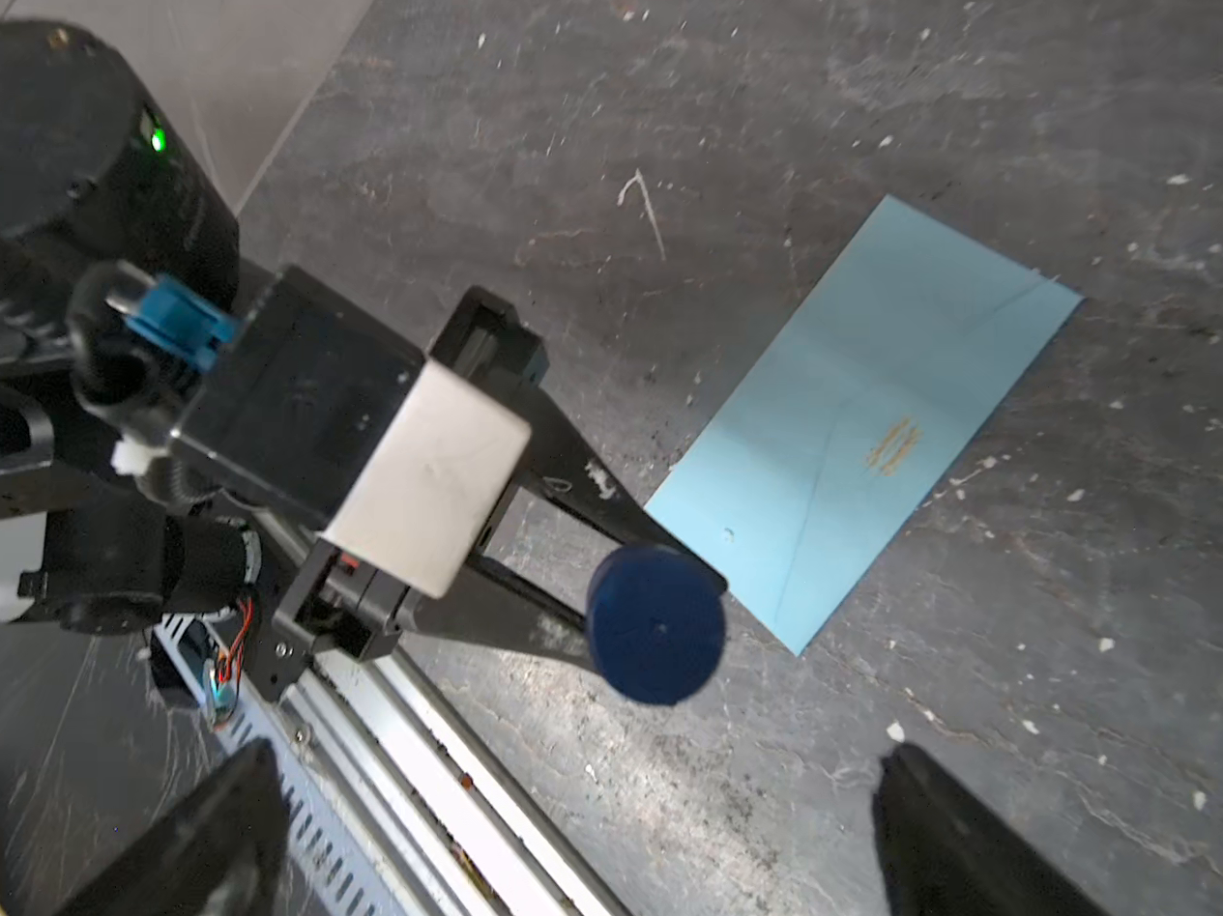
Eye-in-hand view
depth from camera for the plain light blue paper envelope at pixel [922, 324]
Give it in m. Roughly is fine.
The camera is separated from the plain light blue paper envelope at pixel [922, 324] by 0.35 m.
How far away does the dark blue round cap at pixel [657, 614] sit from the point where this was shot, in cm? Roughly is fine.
The dark blue round cap at pixel [657, 614] has a depth from the camera of 12 cm.
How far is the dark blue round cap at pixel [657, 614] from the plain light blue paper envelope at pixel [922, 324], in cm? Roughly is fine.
The vector from the dark blue round cap at pixel [657, 614] to the plain light blue paper envelope at pixel [922, 324] has a length of 29 cm.
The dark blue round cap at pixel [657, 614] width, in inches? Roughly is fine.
A grasp on the dark blue round cap at pixel [657, 614] requires a jaw opening of about 1 in.
